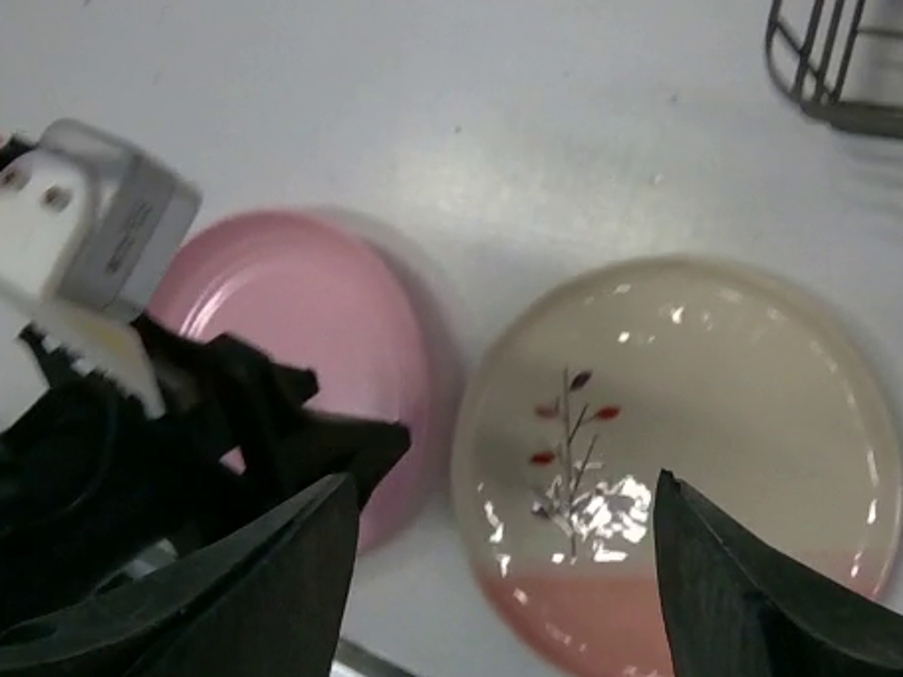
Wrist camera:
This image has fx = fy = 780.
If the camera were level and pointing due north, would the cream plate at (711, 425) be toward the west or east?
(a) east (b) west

a

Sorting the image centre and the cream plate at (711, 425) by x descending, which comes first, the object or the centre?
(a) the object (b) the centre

a

